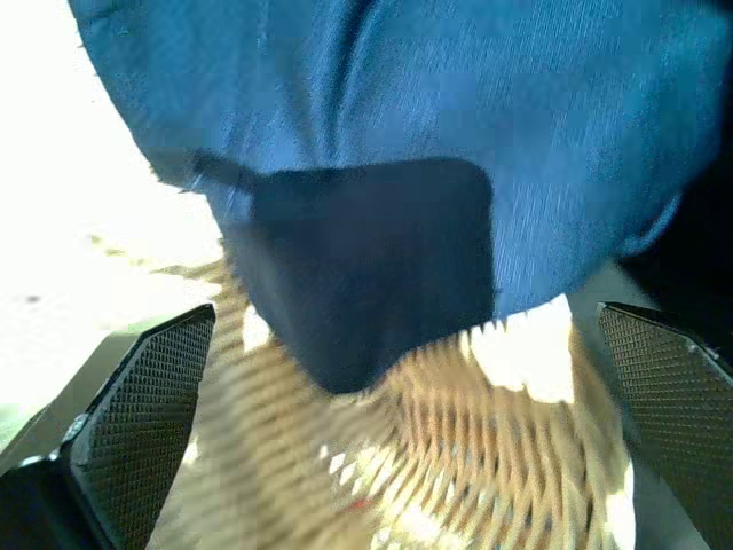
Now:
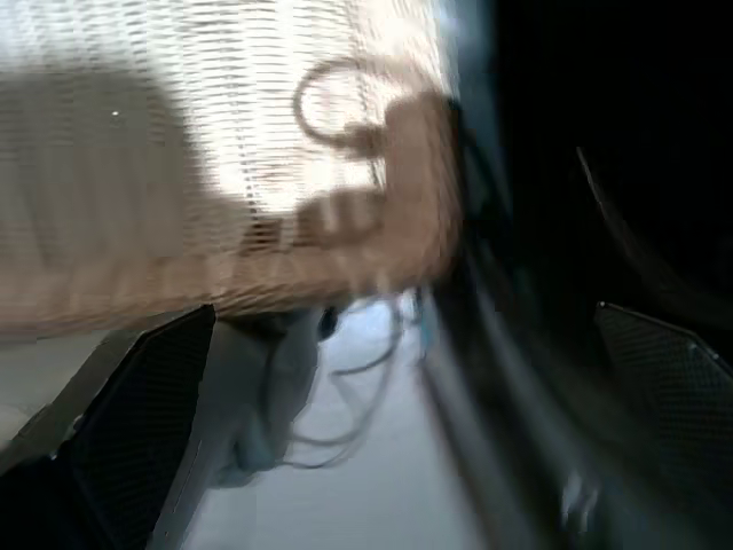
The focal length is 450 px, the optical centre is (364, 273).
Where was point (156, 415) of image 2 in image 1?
on the gripper
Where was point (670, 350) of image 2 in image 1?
on the gripper
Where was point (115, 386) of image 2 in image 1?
on the gripper
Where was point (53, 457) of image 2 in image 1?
on the gripper
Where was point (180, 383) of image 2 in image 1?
on the gripper
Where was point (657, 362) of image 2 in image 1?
on the gripper
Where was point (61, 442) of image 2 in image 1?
on the gripper
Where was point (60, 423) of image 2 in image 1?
on the gripper
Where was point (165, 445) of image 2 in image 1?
on the gripper
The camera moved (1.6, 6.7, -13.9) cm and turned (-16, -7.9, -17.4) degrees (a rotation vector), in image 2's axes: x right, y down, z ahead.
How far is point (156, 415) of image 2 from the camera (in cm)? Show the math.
Same point in image 1: it moves with the camera, so can't triangulate
Depth ≈ 7.8 cm
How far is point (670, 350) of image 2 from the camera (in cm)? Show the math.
Same point in image 1: it moves with the camera, so can't triangulate
Depth ≈ 8.2 cm
